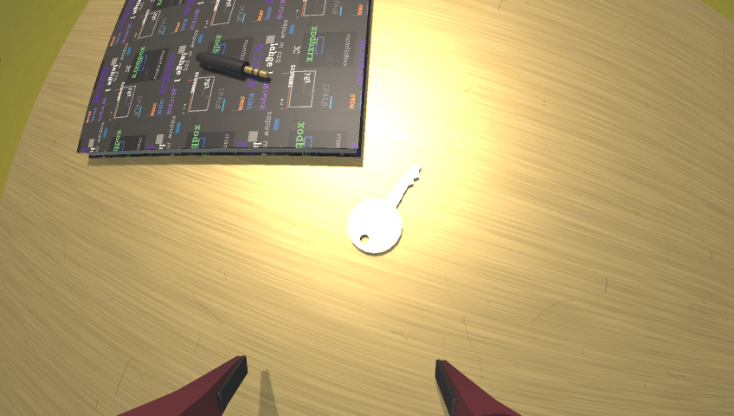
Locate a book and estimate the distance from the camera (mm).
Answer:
(225, 107), 176 mm

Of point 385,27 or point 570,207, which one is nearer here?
point 570,207

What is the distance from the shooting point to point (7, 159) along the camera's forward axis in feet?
4.050

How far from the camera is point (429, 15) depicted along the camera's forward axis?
191mm

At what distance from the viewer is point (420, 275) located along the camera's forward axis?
167mm

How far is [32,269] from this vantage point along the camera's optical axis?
0.185 m

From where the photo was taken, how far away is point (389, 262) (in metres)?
0.169

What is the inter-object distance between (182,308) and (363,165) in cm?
11.9

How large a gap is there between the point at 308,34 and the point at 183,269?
13.9 centimetres

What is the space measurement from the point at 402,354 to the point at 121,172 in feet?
0.614

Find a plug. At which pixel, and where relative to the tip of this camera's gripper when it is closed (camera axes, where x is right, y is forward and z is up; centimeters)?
(228,64), offset (-5.9, 2.8, 13.9)

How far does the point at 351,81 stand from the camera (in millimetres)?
172

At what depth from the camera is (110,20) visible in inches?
8.45

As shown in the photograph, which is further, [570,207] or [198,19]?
[198,19]

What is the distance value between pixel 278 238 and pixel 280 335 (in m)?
0.047

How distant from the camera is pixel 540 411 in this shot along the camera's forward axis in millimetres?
151

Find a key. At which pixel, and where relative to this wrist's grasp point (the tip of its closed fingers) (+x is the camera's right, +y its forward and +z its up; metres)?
(380, 217), offset (0.017, 0.027, 0.062)

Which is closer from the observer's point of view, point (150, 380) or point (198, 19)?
point (150, 380)

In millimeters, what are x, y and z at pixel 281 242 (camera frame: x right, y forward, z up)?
(-41, 175, -16)

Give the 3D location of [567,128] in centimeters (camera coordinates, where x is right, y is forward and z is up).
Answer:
(10.5, 17.4, 4.1)
